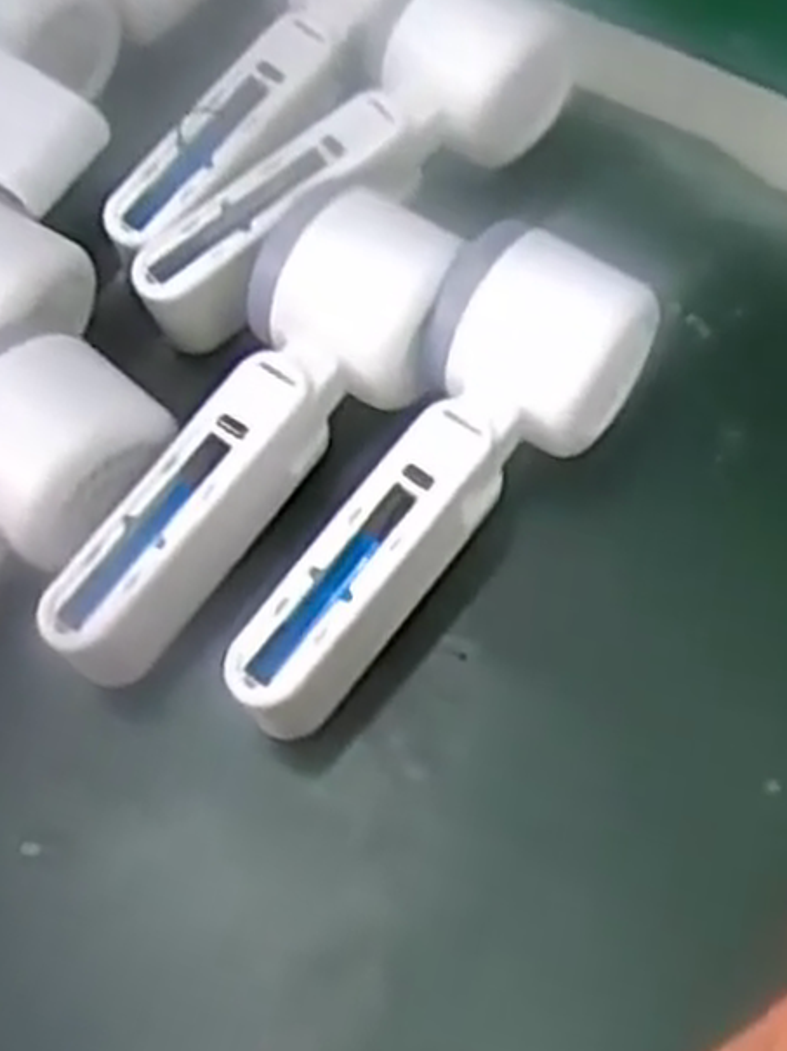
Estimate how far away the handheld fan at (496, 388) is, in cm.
39.0
